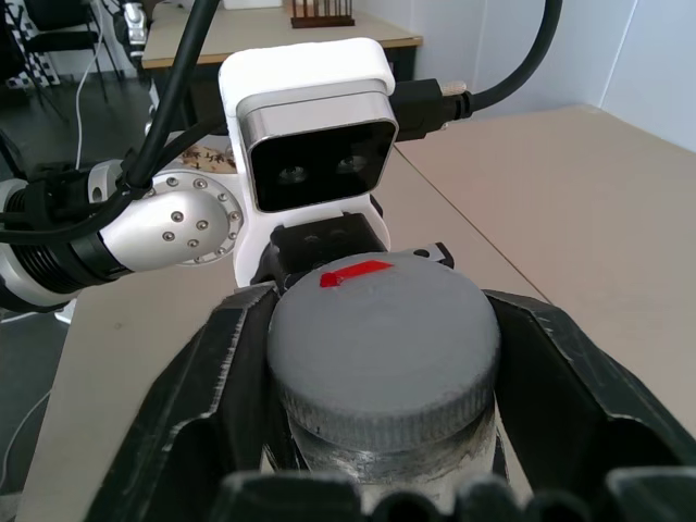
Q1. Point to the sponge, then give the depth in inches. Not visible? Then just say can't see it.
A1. can't see it

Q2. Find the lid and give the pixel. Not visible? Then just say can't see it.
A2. 381,343

